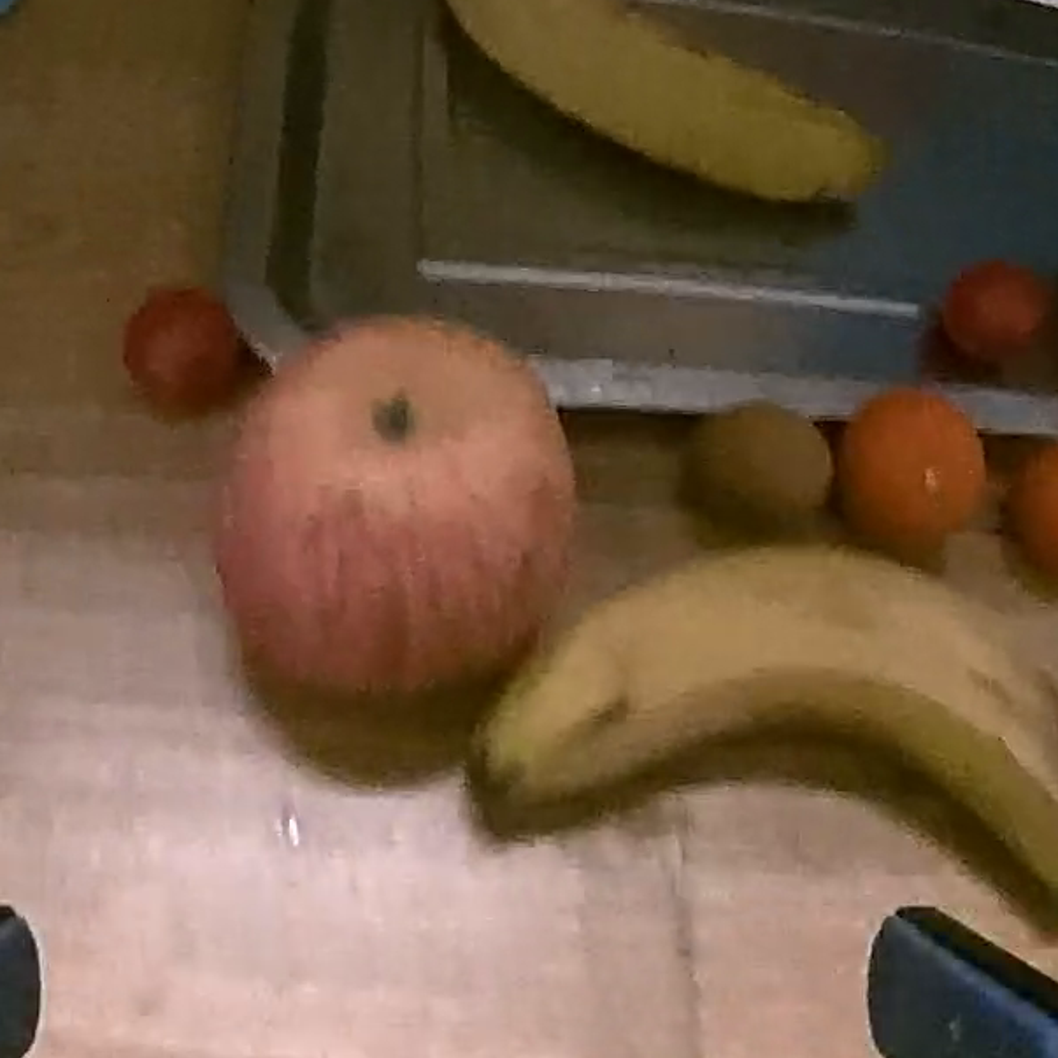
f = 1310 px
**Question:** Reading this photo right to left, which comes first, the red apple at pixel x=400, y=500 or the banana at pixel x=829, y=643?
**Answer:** The banana

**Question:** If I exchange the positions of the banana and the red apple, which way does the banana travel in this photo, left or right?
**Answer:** Left

